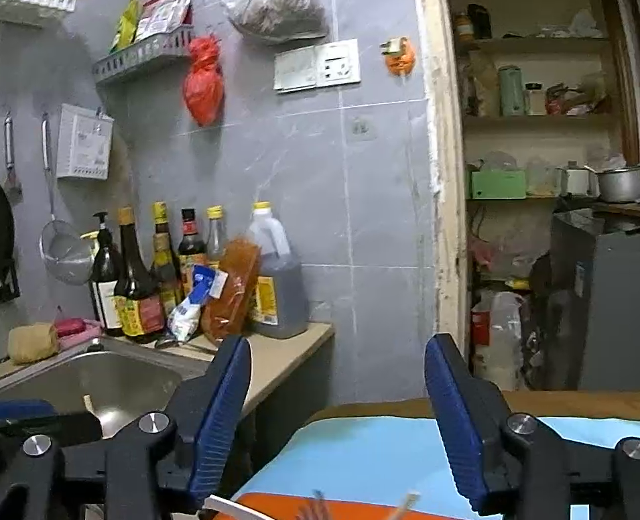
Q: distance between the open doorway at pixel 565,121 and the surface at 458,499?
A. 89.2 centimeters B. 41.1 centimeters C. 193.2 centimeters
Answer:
C.
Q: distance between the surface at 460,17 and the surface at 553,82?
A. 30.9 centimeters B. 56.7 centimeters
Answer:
B.
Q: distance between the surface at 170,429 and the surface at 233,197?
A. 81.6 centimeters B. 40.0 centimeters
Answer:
A.
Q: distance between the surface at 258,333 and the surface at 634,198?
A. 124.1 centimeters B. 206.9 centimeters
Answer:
A.
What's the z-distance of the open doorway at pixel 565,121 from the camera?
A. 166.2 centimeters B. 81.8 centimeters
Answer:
A.
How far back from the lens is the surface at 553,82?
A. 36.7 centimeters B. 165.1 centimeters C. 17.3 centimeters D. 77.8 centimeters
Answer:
B.
